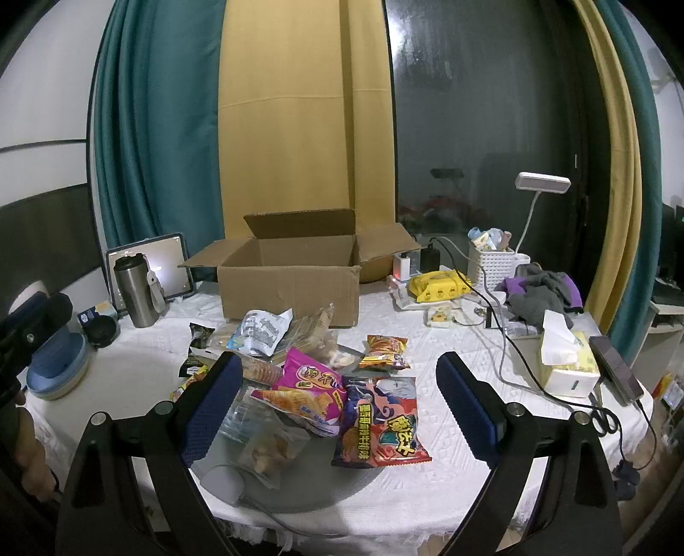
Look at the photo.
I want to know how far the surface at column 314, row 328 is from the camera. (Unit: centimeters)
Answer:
Close to 39.2 cm.
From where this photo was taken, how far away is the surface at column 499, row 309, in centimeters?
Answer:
49.0 cm or so.
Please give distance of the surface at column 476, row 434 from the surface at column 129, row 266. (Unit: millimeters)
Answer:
Approximately 606 mm.
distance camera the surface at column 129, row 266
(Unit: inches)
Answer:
Roughly 16.7 in from the viewpoint.
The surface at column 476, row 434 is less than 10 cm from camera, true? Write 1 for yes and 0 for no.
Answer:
1
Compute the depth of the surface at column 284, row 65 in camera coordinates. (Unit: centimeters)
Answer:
I'd estimate 46.4 cm.
